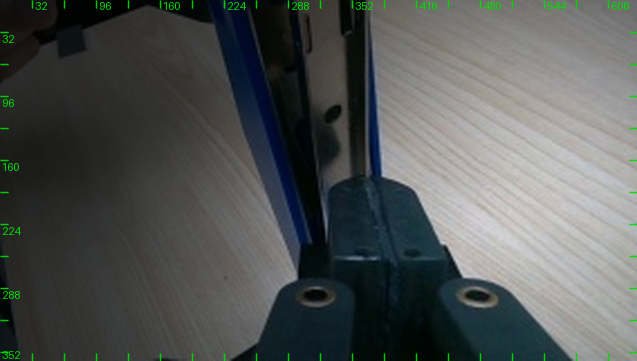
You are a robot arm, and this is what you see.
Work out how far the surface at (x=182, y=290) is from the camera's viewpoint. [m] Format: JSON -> {"value_m": 0.20}
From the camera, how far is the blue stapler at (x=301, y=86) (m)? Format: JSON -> {"value_m": 0.09}
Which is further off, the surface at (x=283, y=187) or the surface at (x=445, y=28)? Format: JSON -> {"value": "surface at (x=445, y=28)"}
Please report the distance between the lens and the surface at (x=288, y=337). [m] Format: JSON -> {"value_m": 0.06}
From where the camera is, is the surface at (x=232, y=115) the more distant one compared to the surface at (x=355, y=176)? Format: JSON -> {"value": true}
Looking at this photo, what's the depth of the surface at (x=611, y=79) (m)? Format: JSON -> {"value_m": 0.25}
